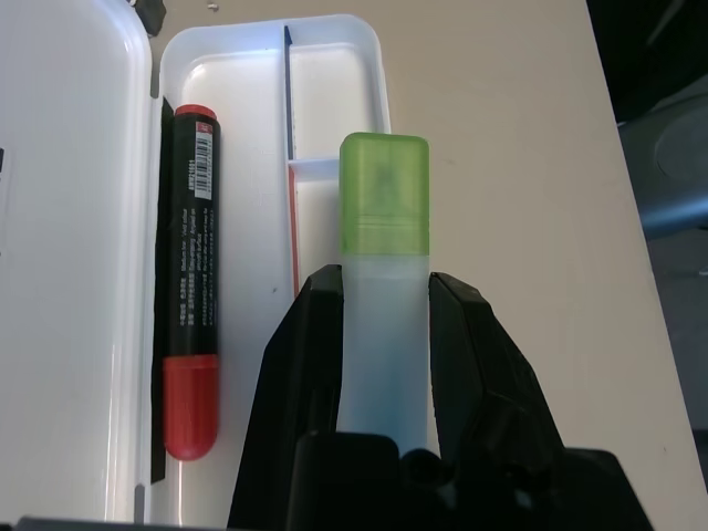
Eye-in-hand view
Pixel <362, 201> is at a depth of 12 cm.
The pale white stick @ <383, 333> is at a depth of 11 cm.
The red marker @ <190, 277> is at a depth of 15 cm.
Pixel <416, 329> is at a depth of 12 cm.
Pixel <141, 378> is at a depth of 14 cm.
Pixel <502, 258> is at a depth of 16 cm.
